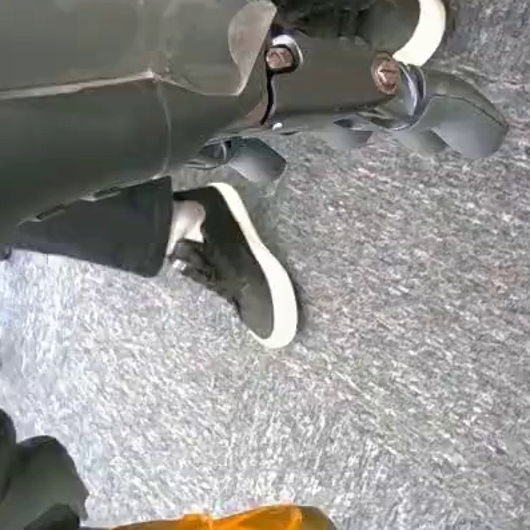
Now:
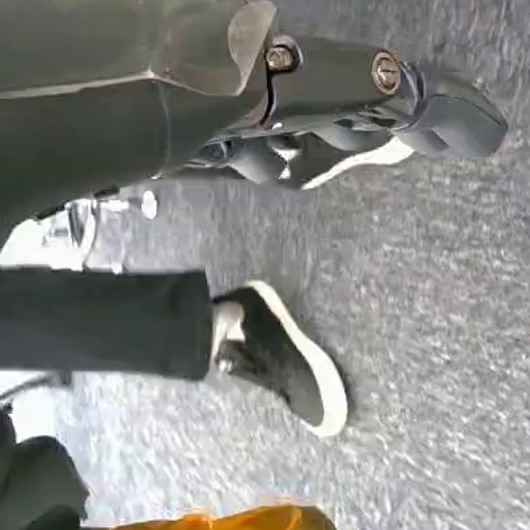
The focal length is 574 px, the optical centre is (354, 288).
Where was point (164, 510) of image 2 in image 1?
[99, 398]
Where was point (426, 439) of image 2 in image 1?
[370, 366]
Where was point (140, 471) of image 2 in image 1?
[77, 355]
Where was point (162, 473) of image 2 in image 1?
[99, 359]
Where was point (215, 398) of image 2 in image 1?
[163, 295]
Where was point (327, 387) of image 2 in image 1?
[280, 301]
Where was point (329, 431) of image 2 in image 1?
[275, 344]
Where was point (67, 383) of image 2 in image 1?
[5, 256]
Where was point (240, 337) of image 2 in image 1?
[199, 238]
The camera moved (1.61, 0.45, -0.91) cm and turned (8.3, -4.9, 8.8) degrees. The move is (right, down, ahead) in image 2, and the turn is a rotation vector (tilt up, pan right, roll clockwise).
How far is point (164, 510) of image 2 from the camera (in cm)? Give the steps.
Same point in image 1: (99, 398)
Lens distortion: small
Without the rotation = (99, 398) rotated by (-8.3, 4.9, -8.8) degrees = (172, 517)
Shift in x = 172 - 164 = 8 px, too small to triangulate
Depth ≈ 120.5 cm
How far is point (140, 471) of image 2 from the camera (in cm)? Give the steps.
Same point in image 1: (77, 355)
Lens distortion: small
Without the rotation = (77, 355) rotated by (-8.3, 4.9, -8.8) degrees = (147, 475)
Shift in x = 147 - 140 = 7 px, too small to triangulate
Depth ≈ 125.5 cm
